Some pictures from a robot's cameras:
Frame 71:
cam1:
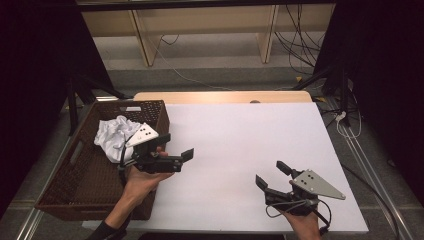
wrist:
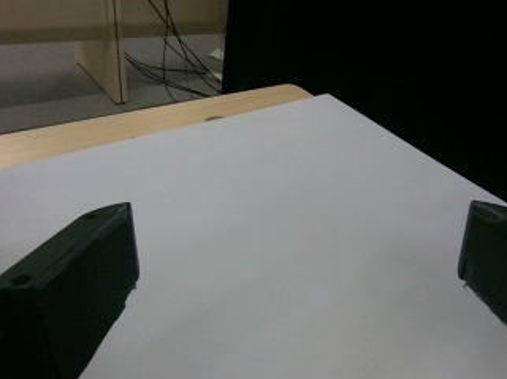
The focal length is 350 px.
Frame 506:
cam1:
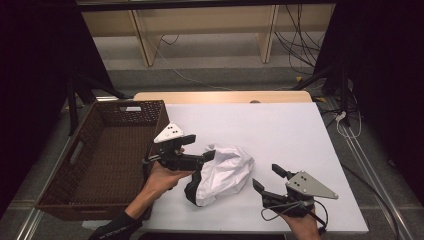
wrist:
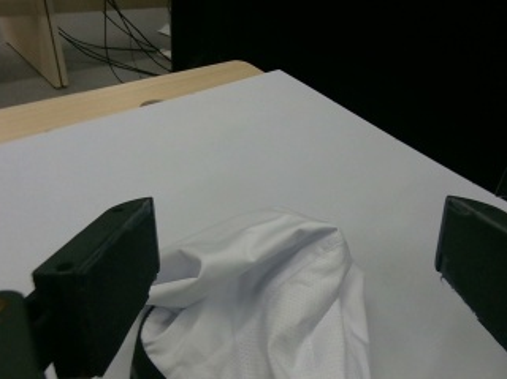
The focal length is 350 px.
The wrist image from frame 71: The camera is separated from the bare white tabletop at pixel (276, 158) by 0.489 m.
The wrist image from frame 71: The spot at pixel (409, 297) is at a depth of 0.339 m.
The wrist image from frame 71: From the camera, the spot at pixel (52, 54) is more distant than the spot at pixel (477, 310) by 1.889 m.
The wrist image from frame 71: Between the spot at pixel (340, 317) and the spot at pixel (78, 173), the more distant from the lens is the spot at pixel (78, 173).
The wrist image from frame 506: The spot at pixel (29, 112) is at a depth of 0.455 m.
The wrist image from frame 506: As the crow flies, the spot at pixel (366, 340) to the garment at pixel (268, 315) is 0.078 m.
